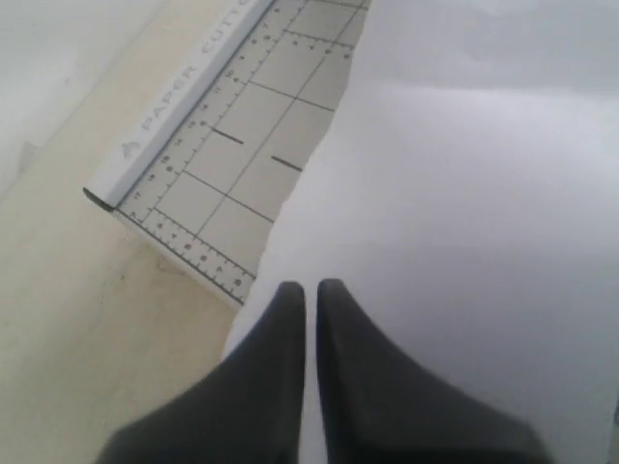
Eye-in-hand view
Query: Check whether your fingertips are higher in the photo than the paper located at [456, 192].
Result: No.
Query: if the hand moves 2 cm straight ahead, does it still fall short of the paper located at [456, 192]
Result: yes
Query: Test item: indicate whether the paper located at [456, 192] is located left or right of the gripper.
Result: Hmm, right.
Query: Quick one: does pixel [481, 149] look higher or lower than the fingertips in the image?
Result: Pixel [481, 149] is higher in the image.
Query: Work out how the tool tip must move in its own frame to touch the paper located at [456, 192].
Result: Move 4.9 cm to the right, 2.3 cm up and 3.5 cm forward.
